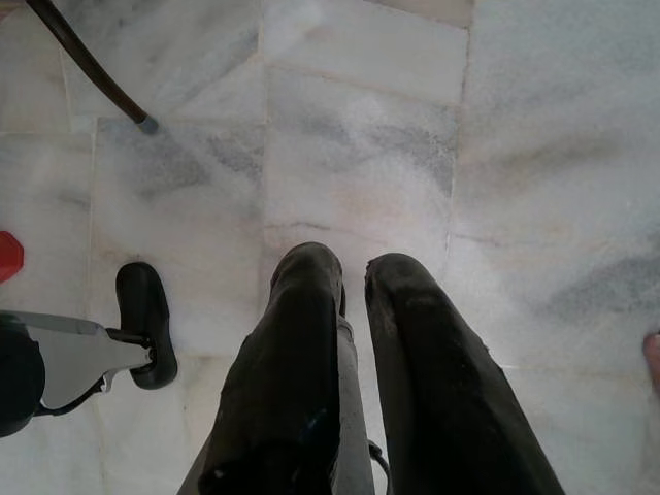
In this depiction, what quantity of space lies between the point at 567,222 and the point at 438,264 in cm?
20.1

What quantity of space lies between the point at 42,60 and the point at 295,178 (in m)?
0.433

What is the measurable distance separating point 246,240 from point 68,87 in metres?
0.367

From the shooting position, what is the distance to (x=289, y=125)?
0.630m

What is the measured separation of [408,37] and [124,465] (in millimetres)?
810

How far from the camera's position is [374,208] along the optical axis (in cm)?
63.3

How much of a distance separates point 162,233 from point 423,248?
407mm

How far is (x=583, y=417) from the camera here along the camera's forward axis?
2.098ft

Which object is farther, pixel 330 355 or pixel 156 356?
pixel 156 356

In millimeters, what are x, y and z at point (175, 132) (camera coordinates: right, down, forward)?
(-237, -175, 642)

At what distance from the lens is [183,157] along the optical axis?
2.114ft

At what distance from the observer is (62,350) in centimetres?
39.2

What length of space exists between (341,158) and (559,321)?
414mm

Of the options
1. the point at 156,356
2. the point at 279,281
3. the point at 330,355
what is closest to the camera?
the point at 330,355

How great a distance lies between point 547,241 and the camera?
2.044 feet

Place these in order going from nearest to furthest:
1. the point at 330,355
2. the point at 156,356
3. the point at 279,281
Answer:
the point at 330,355 → the point at 279,281 → the point at 156,356

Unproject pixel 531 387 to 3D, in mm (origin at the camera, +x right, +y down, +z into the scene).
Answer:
(313, 219, 640)

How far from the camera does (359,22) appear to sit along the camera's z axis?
0.611 m

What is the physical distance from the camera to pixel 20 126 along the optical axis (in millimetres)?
655

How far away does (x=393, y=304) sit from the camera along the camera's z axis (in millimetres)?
74

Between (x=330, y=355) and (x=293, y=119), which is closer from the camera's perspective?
(x=330, y=355)

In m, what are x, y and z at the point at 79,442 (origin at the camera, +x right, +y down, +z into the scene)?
(-0.409, 0.324, 0.682)

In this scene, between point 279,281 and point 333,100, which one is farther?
point 333,100
